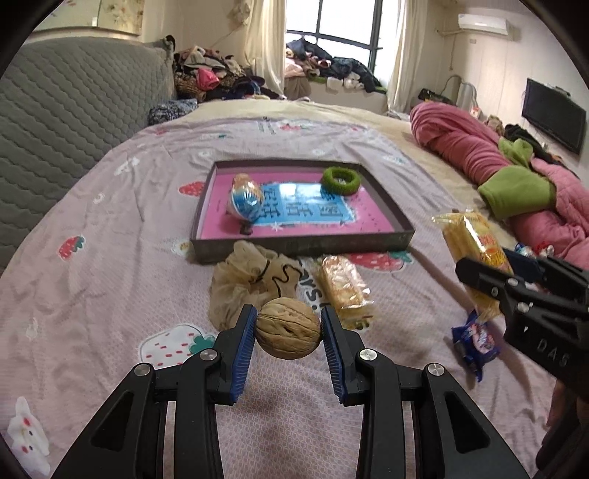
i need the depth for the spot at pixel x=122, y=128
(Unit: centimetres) 64.9
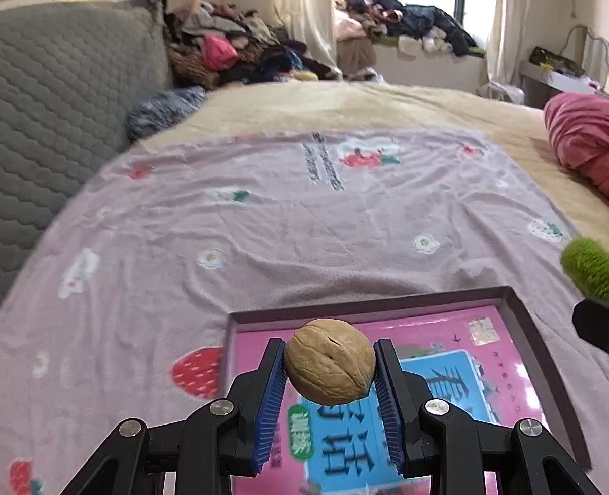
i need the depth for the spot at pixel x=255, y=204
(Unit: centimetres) 46.4
